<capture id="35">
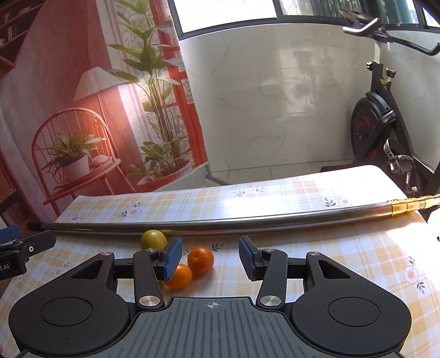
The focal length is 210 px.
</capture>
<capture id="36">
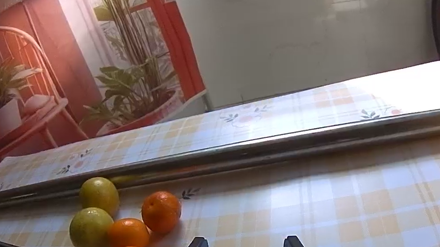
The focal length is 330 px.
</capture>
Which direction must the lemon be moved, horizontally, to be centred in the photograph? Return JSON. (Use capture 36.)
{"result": "right"}

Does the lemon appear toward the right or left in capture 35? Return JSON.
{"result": "left"}

